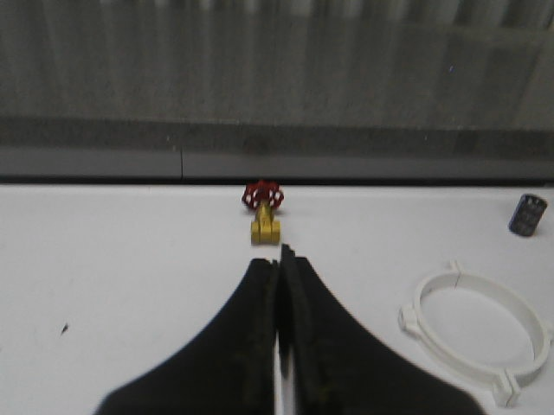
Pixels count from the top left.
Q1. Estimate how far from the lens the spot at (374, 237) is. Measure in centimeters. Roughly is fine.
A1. 52 cm

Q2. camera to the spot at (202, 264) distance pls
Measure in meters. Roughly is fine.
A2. 0.46 m

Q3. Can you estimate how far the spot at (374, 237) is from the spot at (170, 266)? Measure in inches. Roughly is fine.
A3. 10 in

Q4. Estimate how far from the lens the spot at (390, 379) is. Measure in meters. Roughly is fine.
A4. 0.06 m

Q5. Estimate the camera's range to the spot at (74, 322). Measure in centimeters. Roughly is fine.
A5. 39 cm

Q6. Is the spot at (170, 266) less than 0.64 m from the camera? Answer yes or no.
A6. yes

